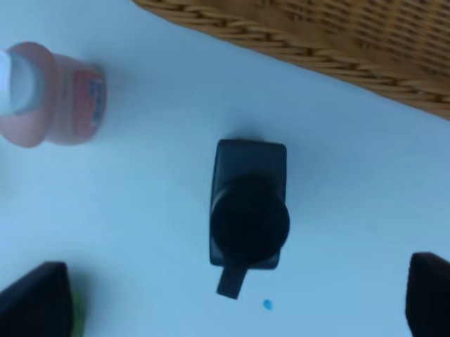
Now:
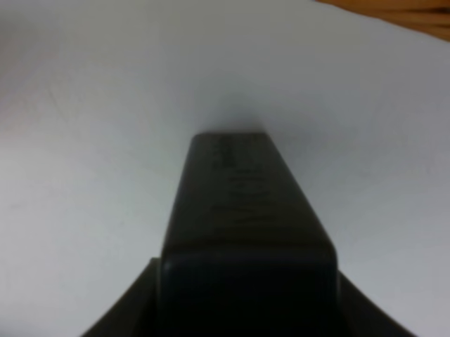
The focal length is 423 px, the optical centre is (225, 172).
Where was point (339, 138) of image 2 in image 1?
[302, 143]
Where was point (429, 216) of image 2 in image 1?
[364, 198]
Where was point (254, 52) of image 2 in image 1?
[251, 90]
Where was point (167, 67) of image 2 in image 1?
[201, 97]
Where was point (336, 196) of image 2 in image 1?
[302, 181]
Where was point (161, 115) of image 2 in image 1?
[196, 124]
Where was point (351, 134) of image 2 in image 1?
[310, 141]
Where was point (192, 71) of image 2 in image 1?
[215, 100]
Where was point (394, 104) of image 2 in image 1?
[335, 124]
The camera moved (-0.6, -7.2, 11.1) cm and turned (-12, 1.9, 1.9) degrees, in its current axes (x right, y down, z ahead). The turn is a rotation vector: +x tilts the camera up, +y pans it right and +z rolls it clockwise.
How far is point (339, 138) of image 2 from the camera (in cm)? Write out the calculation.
Match in image 1: (302, 143)
Lens distortion: small
With the camera's turn undone = (302, 143) rotated by (12, -1.9, -1.9) degrees = (288, 49)
Shift in y = 49 - 138 = -89 px
Pixels from centre = 49 - 172 = -123 px
Depth = (focal length × move down - pixels from centre × move ahead) / shift = (423 × (-7.2) - (-123) × 11.1) / (-89) = (-3045.6 - (-1365.3)) / (-89) = -1680.3 / (-89) = 18.9 cm
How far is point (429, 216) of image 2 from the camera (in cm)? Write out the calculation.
Match in image 1: (364, 198)
Lens distortion: small
With the camera's turn undone = (364, 198) rotated by (12, -1.9, -1.9) degrees = (349, 105)
Shift in y = 105 - 216 = -111 px
Pixels from centre = 105 - 172 = -67 px
Depth = (focal length × move down - pixels from centre × move ahead) / shift = (423 × (-7.2) - (-67) × 11.1) / (-111) = (-3045.6 - (-743.7)) / (-111) = -2301.9 / (-111) = 20.7 cm
